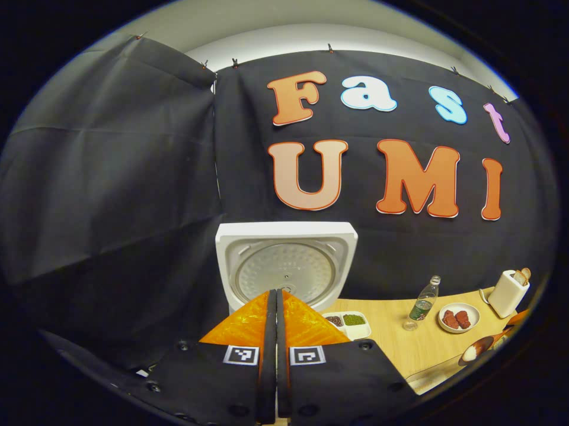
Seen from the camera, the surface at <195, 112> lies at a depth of 71.6 cm.
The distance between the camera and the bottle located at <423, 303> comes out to 37.0 cm.
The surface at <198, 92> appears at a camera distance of 72.3 cm.
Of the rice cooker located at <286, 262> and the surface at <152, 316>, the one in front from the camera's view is the rice cooker located at <286, 262>.
